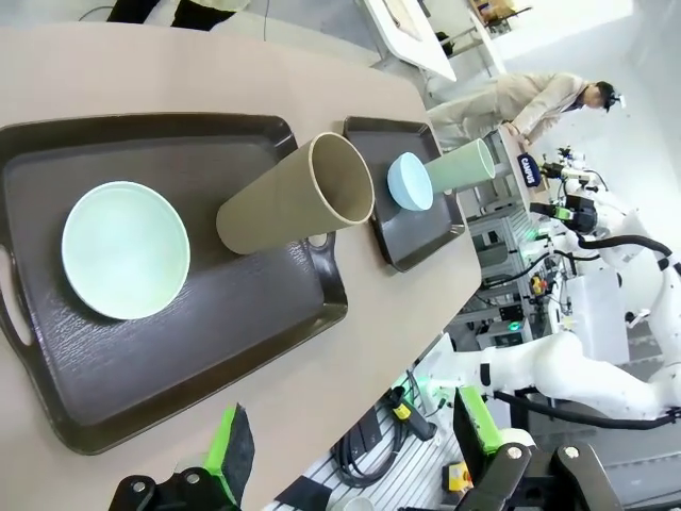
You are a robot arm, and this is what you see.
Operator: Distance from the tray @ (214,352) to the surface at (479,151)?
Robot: Between the surface at (479,151) and the tray @ (214,352), the distance is 60.5 cm.
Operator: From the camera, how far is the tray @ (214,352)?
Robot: The tray @ (214,352) lies at roughly 39.4 cm from the camera.
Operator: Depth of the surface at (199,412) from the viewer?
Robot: In this image, the depth of the surface at (199,412) is roughly 37.4 cm.
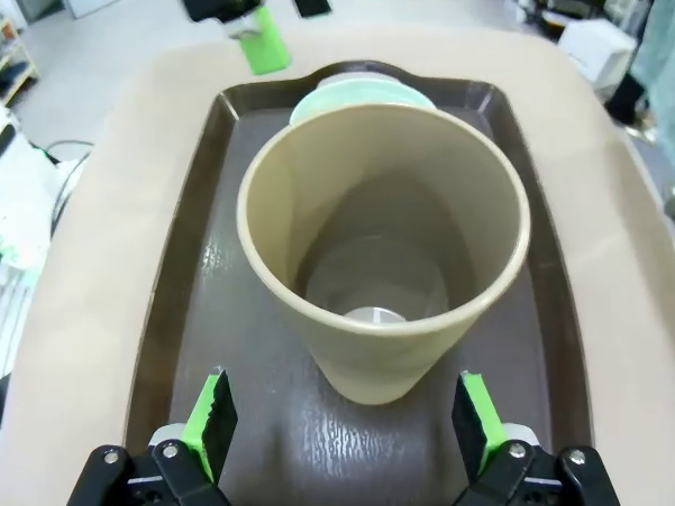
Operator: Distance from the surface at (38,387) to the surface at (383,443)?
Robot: Between the surface at (383,443) and the surface at (38,387), the distance is 27.0 cm.
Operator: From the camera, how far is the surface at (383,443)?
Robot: The surface at (383,443) lies at roughly 22.1 cm from the camera.
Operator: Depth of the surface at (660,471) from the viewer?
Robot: In this image, the depth of the surface at (660,471) is roughly 18.7 cm.
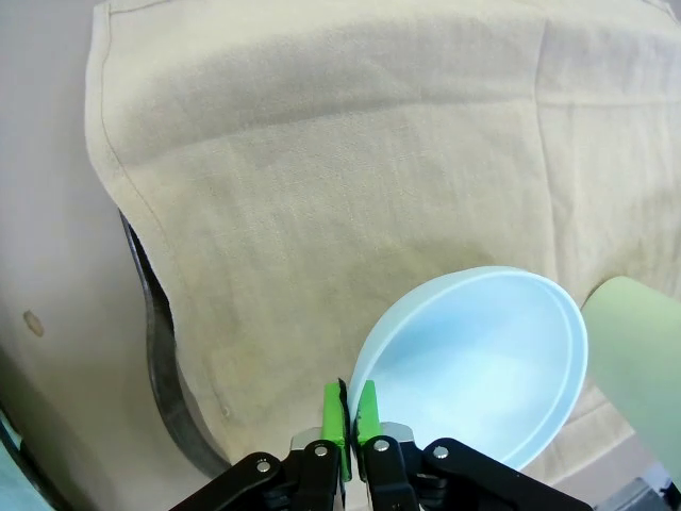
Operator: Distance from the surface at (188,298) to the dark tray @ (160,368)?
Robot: Between the dark tray @ (160,368) and the surface at (188,298), the distance is 4.2 cm.
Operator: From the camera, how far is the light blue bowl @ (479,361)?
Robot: The light blue bowl @ (479,361) lies at roughly 17.6 cm from the camera.
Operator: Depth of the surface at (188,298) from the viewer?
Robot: In this image, the depth of the surface at (188,298) is roughly 16.0 cm.
